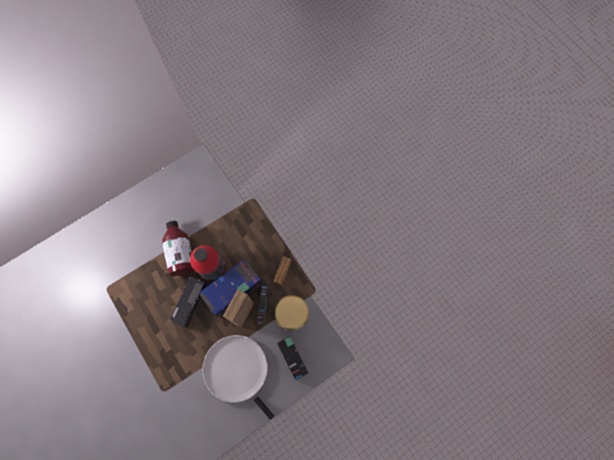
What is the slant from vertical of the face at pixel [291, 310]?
about 90 degrees
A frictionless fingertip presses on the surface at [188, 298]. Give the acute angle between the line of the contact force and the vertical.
about 0 degrees
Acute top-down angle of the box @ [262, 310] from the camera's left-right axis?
about 83 degrees
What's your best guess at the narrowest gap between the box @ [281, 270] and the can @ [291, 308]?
about 3.3 cm
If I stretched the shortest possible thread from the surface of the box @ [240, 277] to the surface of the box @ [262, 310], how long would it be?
about 1.3 cm
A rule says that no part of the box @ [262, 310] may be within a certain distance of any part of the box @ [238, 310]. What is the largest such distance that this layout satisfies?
about 1.9 cm
